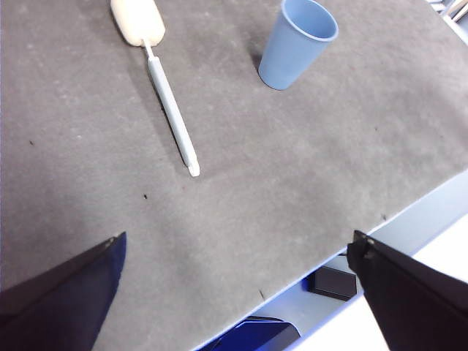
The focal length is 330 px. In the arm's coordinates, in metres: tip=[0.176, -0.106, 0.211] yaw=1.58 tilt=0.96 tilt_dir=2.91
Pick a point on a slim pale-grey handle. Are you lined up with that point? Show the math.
Slim pale-grey handle: pixel (187, 151)
Going straight down, the gripper lands at: (165, 321)
Gap right in the picture ≈ 0.001 m
Gap up in the picture ≈ 0.176 m
Picture right, in the arm's axes = (cos(yaw), sin(yaw)) = (cos(1.58), sin(1.58)) = (-0.009, 1.000)
Picture up, in the arm's axes = (-sin(yaw), cos(yaw)) = (-1.000, -0.009)
Move = gap right * picture right + gap up * picture up = 0.001 * (-0.009, 1.000) + 0.176 * (-1.000, -0.009) = (-0.176, -0.001) m
Target = tip + move = (0.176, -0.106) + (-0.176, -0.001) = (0.000, -0.107) m
Length of the move = sqrt((-0.176)^2 + (-0.001)^2) = 0.176 m
Lined up (within 0.02 m)? 0.176 >= 0.02, so no
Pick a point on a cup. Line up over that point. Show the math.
Cup: pixel (306, 36)
Going straight down, the gripper lands at: (165, 321)
Gap right in the picture ≈ 0.117 m
Gap up in the picture ≈ 0.311 m
Picture right, in the arm's axes = (cos(yaw), sin(yaw)) = (cos(1.58), sin(1.58)) = (-0.009, 1.000)
Picture up, in the arm's axes = (-sin(yaw), cos(yaw)) = (-1.000, -0.009)
Move = gap right * picture right + gap up * picture up = 0.117 * (-0.009, 1.000) + 0.311 * (-1.000, -0.009) = (-0.312, 0.114) m
Target = tip + move = (0.176, -0.106) + (-0.312, 0.114) = (-0.136, 0.008) m
Length of the move = sqrt((-0.312)^2 + 0.114^2) = 0.332 m
Lined up already (within 0.02 m)? 0.332 >= 0.02, so no
